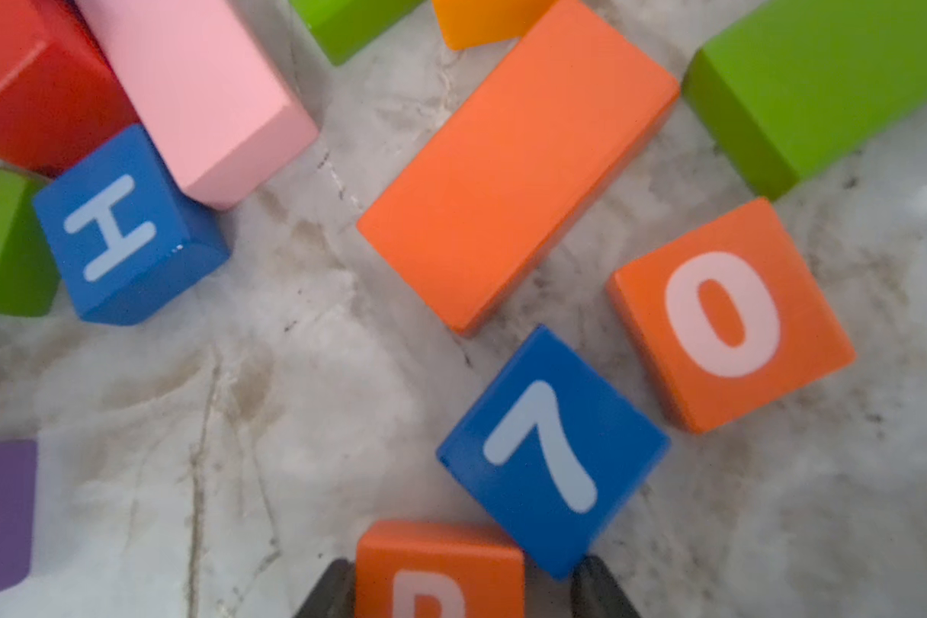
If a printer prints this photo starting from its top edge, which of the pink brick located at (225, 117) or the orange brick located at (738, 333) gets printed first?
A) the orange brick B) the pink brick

B

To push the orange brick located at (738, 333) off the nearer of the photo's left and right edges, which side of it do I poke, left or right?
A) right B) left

B

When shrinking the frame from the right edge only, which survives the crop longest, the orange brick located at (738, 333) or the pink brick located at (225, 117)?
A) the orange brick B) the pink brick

B

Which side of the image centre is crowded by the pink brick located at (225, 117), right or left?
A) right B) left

B

